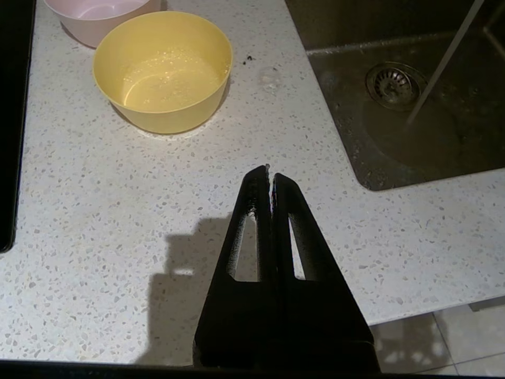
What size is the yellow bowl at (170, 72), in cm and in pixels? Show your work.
Real span ≈ 12.1 cm
Opposite edges: (127, 20), (209, 118)
Span in pixels = √((209 - 127)² + (118 - 20)²) = 128 px
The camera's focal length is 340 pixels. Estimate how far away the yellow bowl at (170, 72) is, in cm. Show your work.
Distance = focal length × real span / span in pixels = 340 × 12.1 / 128 = 32.1 cm
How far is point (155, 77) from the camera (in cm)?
33.3
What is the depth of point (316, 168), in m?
0.30
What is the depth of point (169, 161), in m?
0.30
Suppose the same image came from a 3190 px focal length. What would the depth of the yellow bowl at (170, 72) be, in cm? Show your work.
Distance = focal length × real span / span in pixels = 3190 × 12.1 / 128 = 301.6 cm
